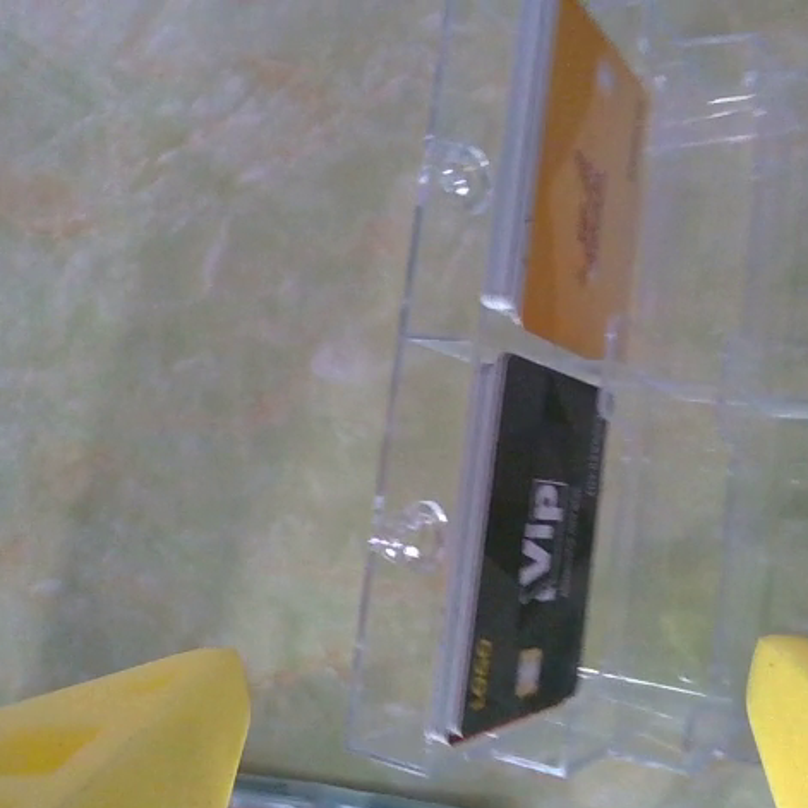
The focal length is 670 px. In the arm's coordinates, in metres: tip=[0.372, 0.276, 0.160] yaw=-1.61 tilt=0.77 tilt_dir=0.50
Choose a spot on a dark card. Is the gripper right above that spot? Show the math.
Dark card: pixel (546, 472)
Spot straight below the gripper: (695, 599)
Gap right in the image ≈ -0.018 m
Gap up in the image ≈ 0.036 m
Image right, in the arm's axes = (cos(yaw), sin(yaw)) = (cos(-1.61), sin(-1.61)) = (-0.039, -0.999)
Image up, in the arm's axes = (-sin(yaw), cos(yaw)) = (0.999, -0.039)
Move = gap right × image right + gap up × image up = -0.018 × (-0.039, -0.999) + 0.036 × (0.999, -0.039) = (0.037, 0.017) m
Target = tip + move = (0.372, 0.276) + (0.037, 0.017) = (0.409, 0.293) m
Distance to move = √(0.037² + 0.017²) = 0.041 m
Lined up (within 0.02 m)? 0.041 ≥ 0.02, so no
